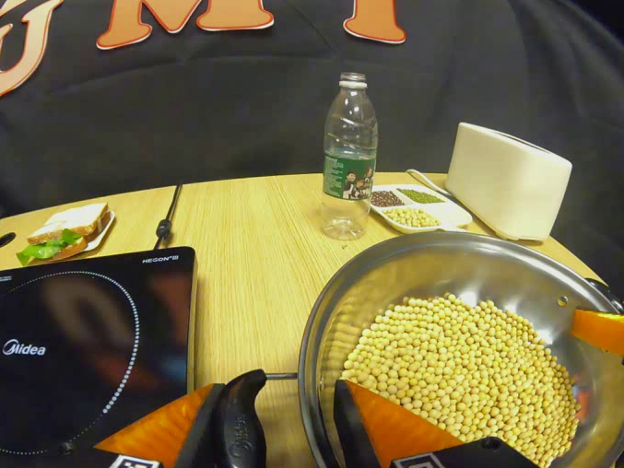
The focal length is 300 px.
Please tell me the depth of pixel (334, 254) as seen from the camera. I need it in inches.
13.6 inches
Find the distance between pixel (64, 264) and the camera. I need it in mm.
219 millimetres
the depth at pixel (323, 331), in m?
0.146 metres
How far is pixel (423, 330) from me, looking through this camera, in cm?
21.7 centimetres
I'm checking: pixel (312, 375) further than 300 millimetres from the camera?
nope
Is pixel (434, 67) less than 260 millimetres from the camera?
nope
